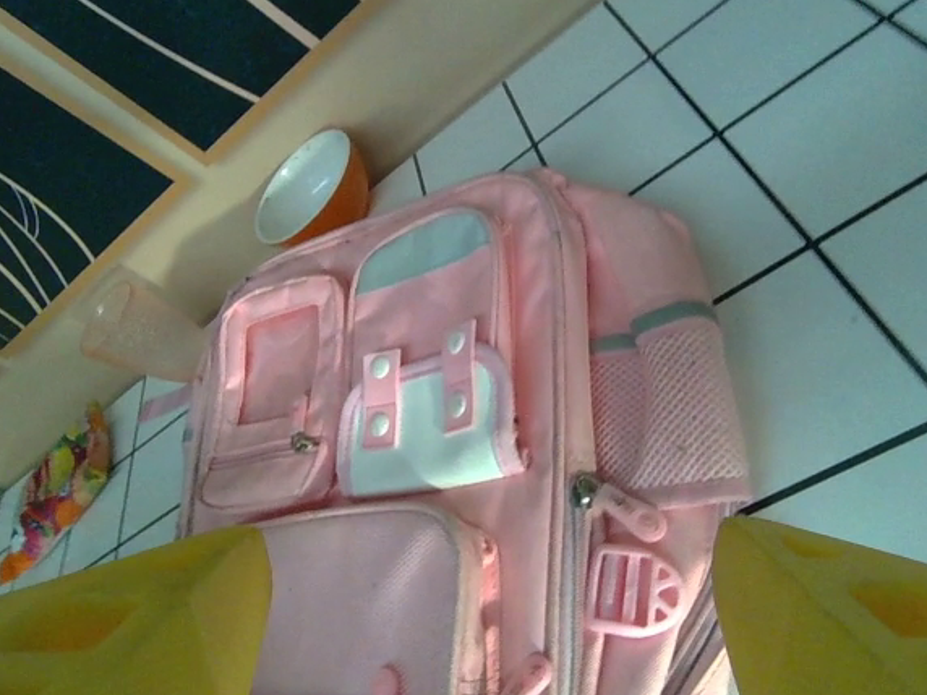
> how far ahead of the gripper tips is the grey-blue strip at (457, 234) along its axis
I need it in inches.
11.3
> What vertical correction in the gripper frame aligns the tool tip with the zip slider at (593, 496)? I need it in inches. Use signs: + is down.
4.5
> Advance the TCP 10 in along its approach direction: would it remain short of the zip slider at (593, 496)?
no
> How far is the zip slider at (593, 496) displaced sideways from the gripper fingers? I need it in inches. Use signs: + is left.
-1.9
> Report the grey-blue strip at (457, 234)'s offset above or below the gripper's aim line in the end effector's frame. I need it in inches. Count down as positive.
1.9
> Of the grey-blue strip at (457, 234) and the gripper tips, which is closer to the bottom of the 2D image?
the gripper tips
